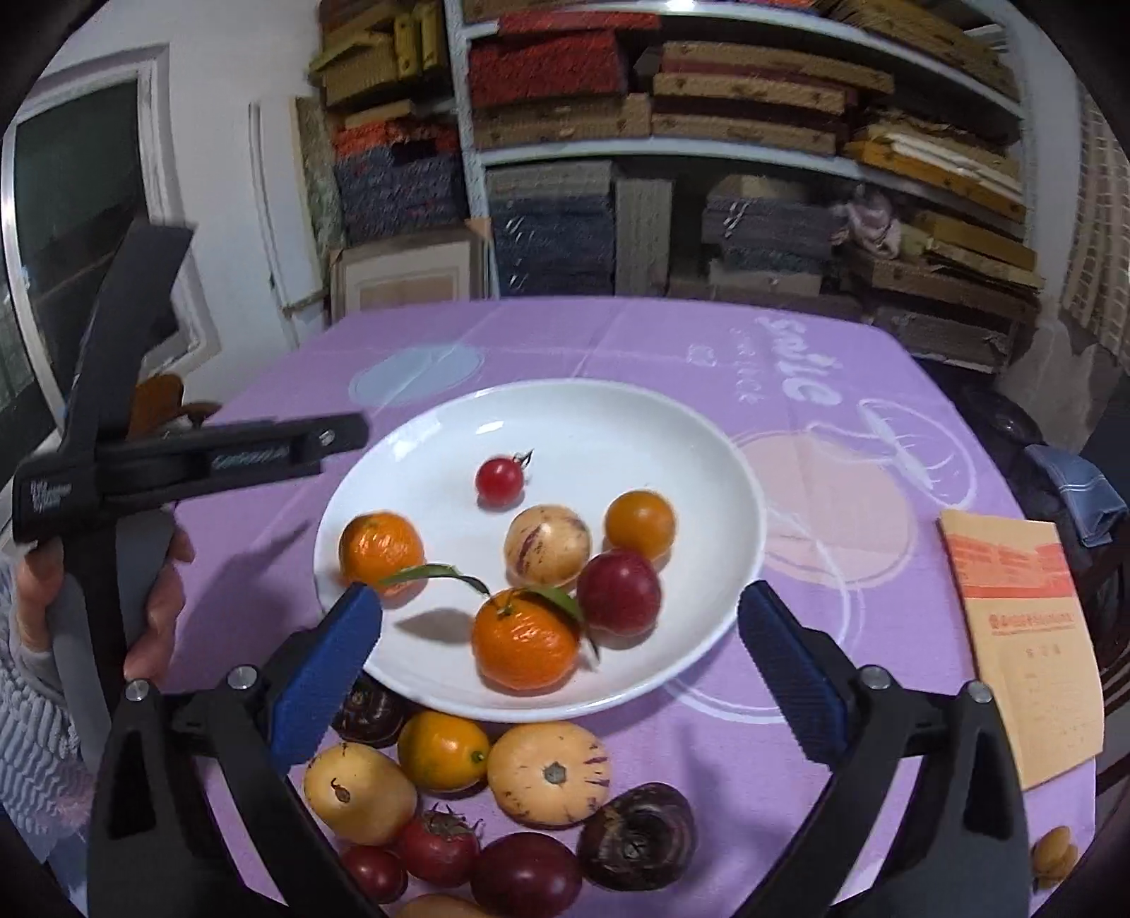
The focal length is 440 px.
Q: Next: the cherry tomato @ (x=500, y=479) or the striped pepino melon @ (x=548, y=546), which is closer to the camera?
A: Pretty sure it's the striped pepino melon.
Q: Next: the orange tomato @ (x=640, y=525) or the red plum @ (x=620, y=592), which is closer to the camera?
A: Pretty sure it's the red plum.
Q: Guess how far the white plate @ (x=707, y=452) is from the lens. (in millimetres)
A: Approximately 267 mm.
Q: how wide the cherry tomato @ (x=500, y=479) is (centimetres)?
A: Somewhere near 3.2 cm.
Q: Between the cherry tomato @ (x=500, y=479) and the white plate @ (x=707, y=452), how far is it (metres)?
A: approx 0.132 m
